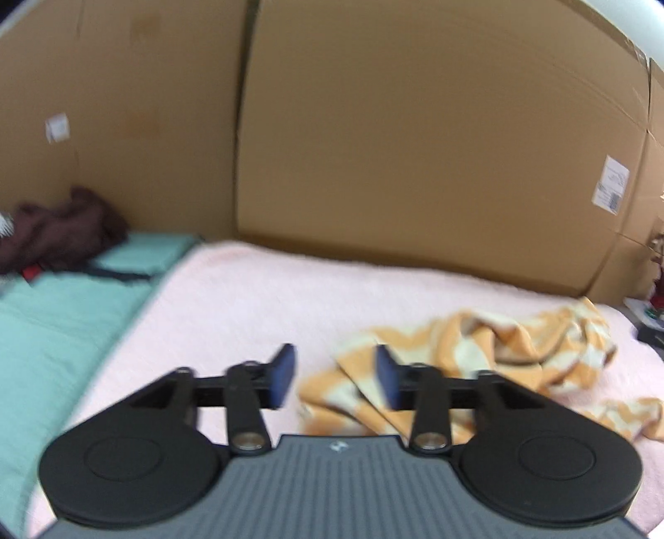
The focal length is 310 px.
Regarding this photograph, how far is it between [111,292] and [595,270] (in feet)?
2.675

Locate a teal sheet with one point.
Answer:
[62,324]

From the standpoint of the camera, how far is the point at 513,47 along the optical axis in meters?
0.282

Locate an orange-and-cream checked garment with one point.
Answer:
(490, 357)

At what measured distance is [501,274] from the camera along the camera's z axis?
478 mm

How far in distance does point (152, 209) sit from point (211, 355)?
332 millimetres

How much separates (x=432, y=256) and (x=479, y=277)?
0.099 meters

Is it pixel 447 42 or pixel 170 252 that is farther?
pixel 170 252

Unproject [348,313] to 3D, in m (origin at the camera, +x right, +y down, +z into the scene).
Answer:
(0.010, 0.043, 0.360)

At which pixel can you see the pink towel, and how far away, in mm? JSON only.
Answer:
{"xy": [257, 299], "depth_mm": 355}

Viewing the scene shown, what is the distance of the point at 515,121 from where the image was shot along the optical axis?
1.111 feet

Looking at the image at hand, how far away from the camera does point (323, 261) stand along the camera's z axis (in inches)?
17.68

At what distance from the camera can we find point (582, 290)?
489 mm

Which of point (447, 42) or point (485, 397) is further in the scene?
point (447, 42)

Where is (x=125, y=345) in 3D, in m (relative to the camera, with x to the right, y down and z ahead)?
(-0.218, 0.070, 0.255)

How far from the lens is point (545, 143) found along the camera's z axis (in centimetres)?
34.9

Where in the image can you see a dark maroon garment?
(62,232)

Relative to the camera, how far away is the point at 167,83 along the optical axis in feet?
1.132

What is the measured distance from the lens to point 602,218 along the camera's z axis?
39.8cm

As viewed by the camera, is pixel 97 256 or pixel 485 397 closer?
pixel 485 397

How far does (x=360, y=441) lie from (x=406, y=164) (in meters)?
0.385
